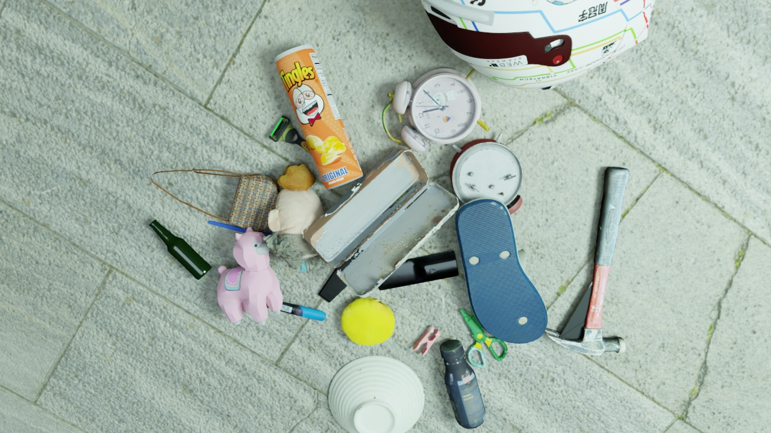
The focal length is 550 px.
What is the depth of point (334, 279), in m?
0.945
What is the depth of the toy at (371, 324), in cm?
95.7
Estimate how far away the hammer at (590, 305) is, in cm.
92.2
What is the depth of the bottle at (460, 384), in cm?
97.6
